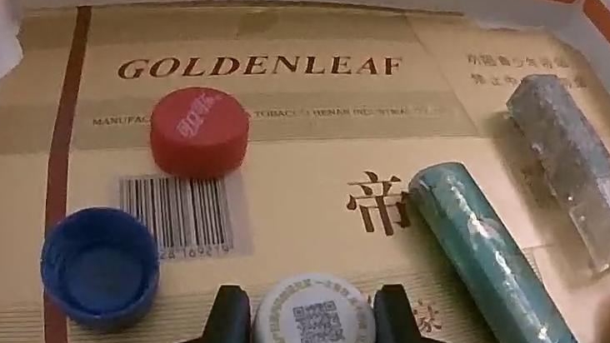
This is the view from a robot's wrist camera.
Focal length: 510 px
Filling the blank in 'the QR code is to the ___ of the blue cap at pixel (100, 270)', which word makes it true, right or left? Return JSON.
Answer: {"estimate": "right"}
Trading the positions of the QR code and the blue cap at pixel (100, 270), which of them, the QR code or the blue cap at pixel (100, 270), moves to the left? Return JSON.
Answer: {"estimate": "the QR code"}
Sweeping upward from the bottom border of the picture, would the blue cap at pixel (100, 270) be reached after the QR code? Return JSON.
Answer: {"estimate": "yes"}
If you read the photo like a line of English text, does the red cap at pixel (200, 132) come after or before the middle? Return JSON.
Answer: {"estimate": "before"}
